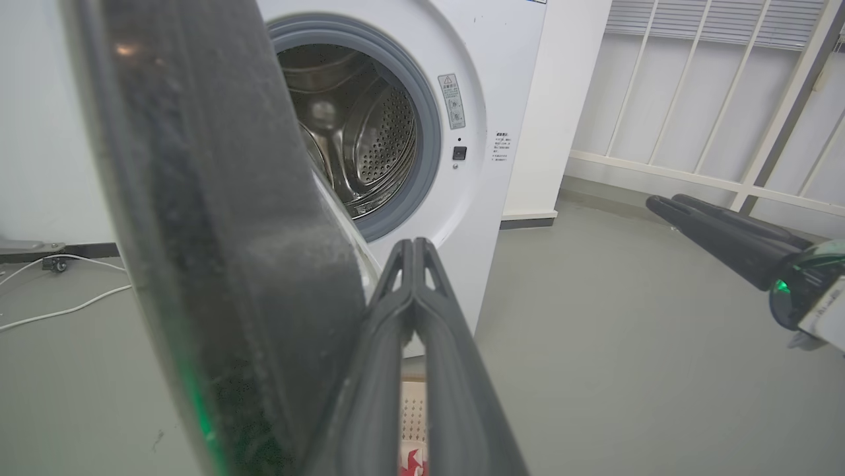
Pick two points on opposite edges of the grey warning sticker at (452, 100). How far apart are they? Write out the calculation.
Physical size ≈ 7.9 cm
Endpoints: (446, 75), (459, 127)
Apparent size = √((459 - 446)² + (127 - 75)²) = 54 px
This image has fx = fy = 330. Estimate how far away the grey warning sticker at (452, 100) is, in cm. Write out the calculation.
Depth = focal length × physical size / apparent size = 330 × 7.9 / 54 = 48.3 cm
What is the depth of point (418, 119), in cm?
49.5
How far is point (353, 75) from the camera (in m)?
0.788
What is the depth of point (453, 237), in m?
0.588
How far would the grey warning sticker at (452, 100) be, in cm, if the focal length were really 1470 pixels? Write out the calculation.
Depth = focal length × physical size / apparent size = 1470 × 7.9 / 54 = 215.1 cm
